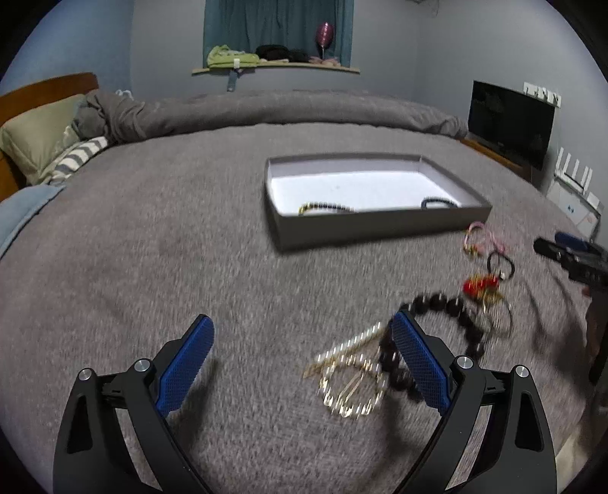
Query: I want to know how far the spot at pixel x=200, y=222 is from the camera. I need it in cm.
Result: 25.5
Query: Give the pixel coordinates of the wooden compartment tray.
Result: no wooden compartment tray in view
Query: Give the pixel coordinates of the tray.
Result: x=380, y=224
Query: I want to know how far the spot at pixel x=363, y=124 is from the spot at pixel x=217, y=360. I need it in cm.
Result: 88.2
